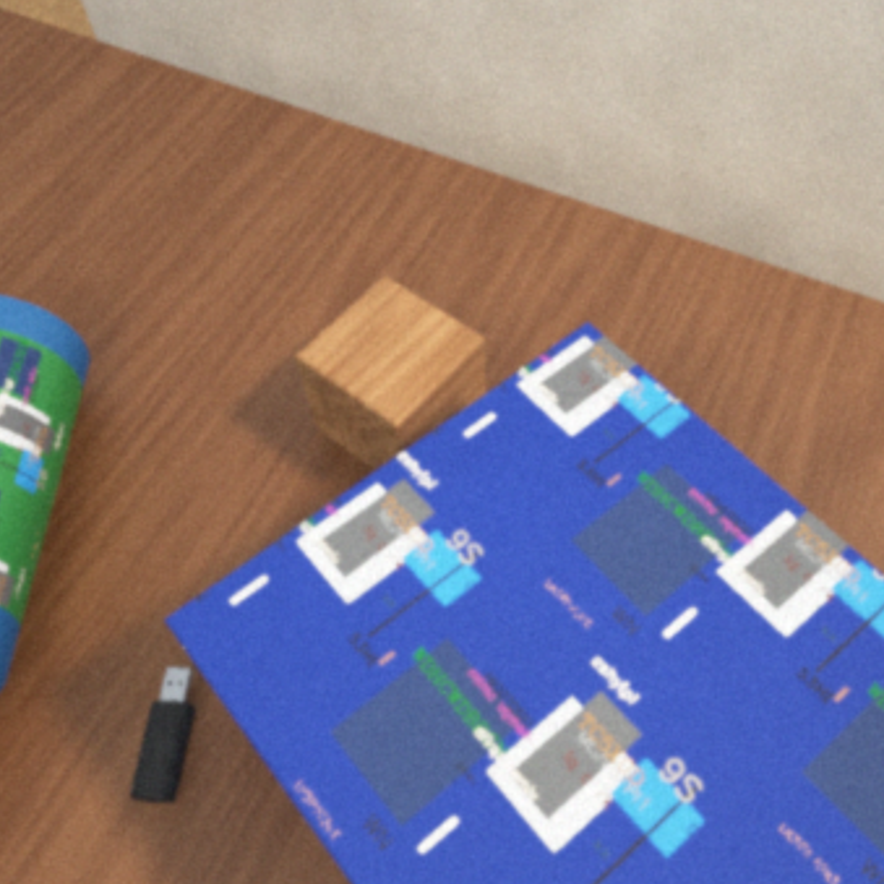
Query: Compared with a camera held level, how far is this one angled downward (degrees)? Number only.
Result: 58
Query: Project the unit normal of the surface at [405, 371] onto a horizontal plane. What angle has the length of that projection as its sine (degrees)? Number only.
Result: 0
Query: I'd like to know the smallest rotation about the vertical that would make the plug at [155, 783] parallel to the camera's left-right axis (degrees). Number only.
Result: 85
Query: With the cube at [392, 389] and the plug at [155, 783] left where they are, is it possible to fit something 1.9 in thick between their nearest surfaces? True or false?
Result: True.
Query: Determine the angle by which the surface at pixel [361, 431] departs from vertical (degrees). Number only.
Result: 0
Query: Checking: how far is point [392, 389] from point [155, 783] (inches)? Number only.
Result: 6.0
